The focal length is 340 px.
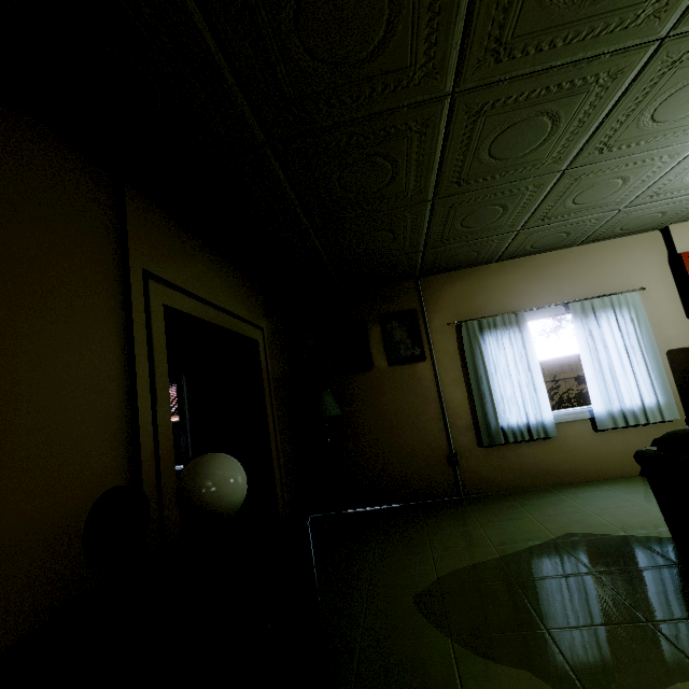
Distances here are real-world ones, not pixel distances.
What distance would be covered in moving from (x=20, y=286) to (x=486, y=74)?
7.45ft

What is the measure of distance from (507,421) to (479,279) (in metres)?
1.82

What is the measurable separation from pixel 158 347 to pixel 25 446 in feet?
2.78

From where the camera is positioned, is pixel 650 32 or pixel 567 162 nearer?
pixel 650 32

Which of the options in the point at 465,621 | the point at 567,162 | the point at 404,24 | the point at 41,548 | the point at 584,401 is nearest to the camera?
the point at 41,548

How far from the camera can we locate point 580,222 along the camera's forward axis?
144 inches

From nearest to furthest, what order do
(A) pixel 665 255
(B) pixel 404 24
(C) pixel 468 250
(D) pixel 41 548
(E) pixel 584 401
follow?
(D) pixel 41 548 → (B) pixel 404 24 → (C) pixel 468 250 → (A) pixel 665 255 → (E) pixel 584 401

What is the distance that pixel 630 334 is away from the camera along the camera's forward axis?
13.4ft

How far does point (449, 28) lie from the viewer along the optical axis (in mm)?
1447

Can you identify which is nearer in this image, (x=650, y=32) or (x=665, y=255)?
(x=650, y=32)

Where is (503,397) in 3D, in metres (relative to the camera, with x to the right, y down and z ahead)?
(1.94, 0.65, 4.22)

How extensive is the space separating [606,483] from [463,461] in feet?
4.95

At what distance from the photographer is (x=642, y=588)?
6.65 feet

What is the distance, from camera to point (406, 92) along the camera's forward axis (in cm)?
172

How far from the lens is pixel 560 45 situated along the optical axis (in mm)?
1606

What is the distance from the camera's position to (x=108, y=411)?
163cm

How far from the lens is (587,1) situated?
4.69ft

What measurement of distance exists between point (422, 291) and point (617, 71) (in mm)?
2904

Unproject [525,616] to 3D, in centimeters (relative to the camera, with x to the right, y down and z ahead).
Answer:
(103, 154, 195)

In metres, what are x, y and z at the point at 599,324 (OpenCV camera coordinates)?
(3.07, -0.24, 4.15)

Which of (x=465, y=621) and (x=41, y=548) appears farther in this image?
(x=465, y=621)

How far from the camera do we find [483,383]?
4258 millimetres

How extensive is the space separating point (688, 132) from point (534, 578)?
3257 millimetres
